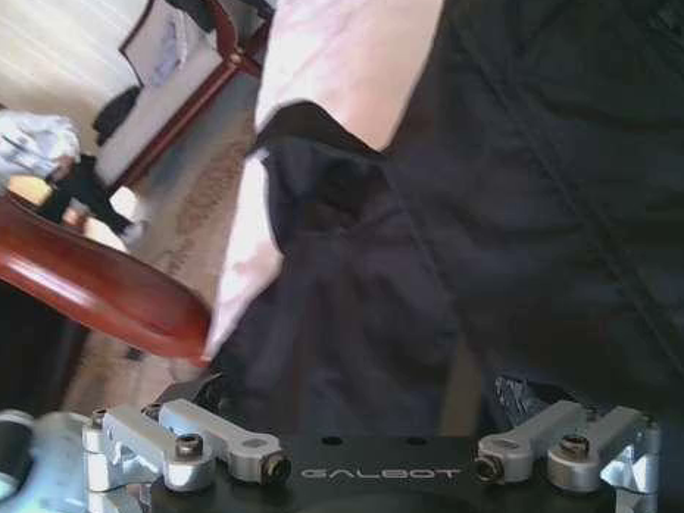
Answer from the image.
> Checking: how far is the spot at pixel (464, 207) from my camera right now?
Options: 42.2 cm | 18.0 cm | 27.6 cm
27.6 cm
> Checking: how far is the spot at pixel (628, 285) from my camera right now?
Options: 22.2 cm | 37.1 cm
22.2 cm
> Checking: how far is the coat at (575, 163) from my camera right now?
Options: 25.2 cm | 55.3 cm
25.2 cm
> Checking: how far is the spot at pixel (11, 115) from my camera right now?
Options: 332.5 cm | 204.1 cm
332.5 cm
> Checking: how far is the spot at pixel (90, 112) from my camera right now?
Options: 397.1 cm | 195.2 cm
397.1 cm
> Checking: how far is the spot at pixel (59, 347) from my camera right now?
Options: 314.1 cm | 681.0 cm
314.1 cm
